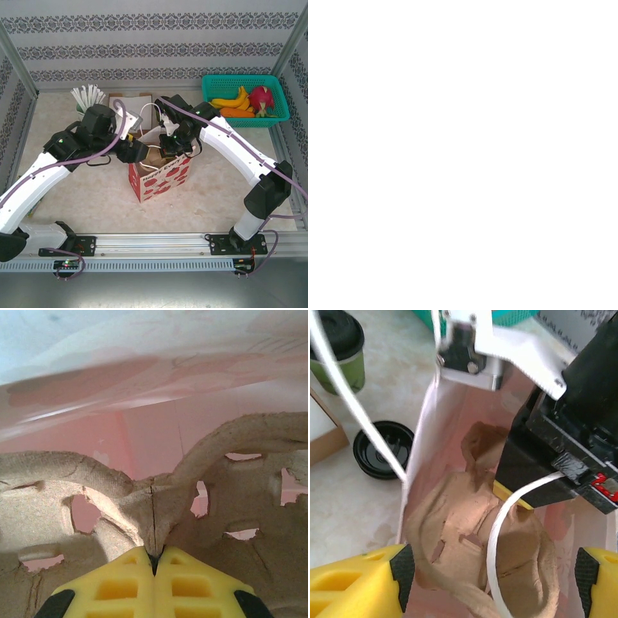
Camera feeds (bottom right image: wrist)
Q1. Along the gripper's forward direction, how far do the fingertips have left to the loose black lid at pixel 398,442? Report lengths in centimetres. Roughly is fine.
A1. 30 cm

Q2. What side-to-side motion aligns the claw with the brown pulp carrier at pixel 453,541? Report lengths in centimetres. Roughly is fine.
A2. 3 cm to the left

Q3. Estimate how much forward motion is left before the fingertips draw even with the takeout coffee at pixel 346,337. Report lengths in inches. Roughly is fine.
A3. 11 in

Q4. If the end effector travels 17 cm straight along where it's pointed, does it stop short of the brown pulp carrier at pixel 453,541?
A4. no

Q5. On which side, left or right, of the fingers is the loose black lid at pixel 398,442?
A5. left

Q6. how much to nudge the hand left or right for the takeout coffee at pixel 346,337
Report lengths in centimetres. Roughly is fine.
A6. 19 cm to the left

